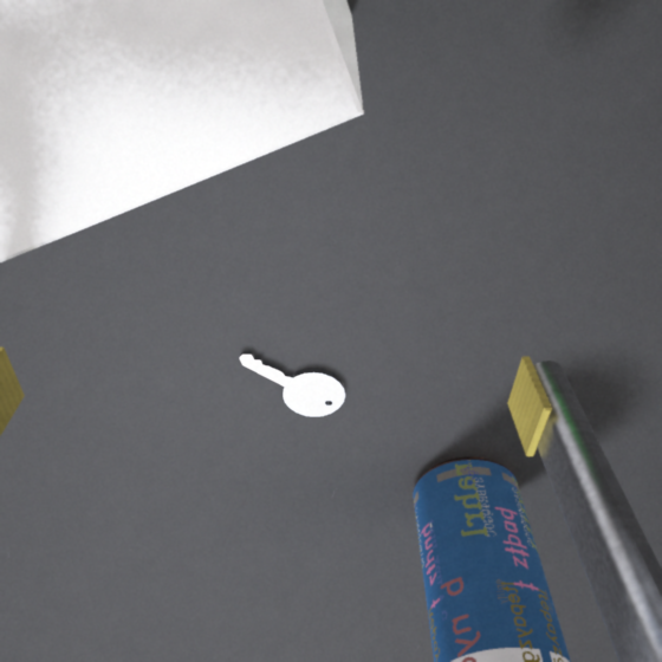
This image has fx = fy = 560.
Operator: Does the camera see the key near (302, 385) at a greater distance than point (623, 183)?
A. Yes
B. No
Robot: A.
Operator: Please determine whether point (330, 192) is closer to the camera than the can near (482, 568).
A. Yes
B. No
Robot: A.
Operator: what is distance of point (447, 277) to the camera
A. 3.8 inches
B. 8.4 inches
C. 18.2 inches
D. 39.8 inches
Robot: B.
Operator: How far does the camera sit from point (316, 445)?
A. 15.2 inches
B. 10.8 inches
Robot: B.
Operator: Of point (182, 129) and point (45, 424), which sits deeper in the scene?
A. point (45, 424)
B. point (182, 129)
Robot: A.
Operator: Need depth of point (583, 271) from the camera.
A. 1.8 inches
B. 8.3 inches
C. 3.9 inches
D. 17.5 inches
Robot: B.
